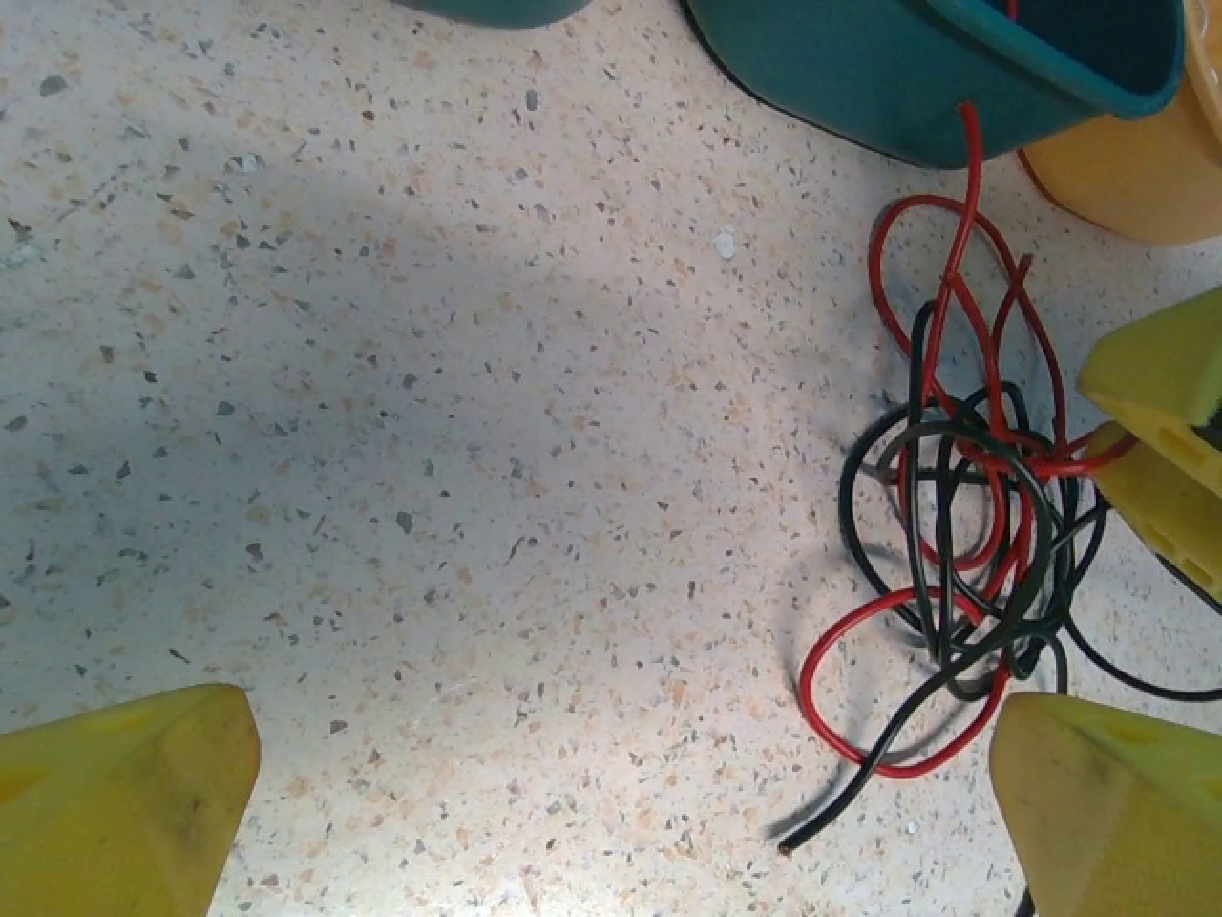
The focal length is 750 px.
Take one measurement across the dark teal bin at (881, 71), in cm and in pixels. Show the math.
Real span ≈ 12.9 cm
Edge pixels: (741, 84), (1177, 84)
Span in pixels = 1177 − 741 = 436 px
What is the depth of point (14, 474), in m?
0.117
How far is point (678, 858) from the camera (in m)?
0.171
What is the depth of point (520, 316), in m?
0.168
